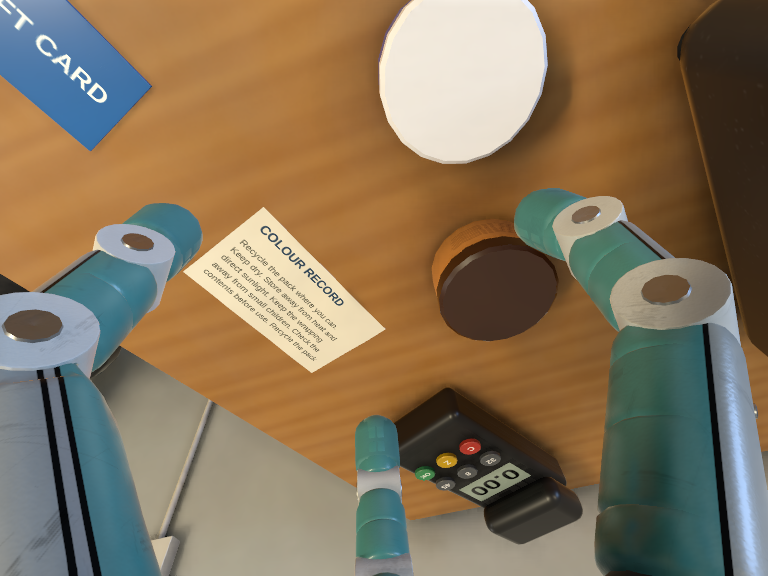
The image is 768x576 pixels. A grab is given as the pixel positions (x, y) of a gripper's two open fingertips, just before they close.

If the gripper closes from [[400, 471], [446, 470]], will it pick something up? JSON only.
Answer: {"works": true}

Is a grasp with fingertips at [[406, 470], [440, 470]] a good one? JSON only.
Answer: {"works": true}

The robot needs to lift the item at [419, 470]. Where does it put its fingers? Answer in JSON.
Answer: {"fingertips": [[402, 472], [445, 467]]}

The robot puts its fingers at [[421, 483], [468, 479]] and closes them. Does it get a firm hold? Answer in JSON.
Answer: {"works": true}

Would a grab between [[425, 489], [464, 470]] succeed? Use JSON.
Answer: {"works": false, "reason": "blocked"}

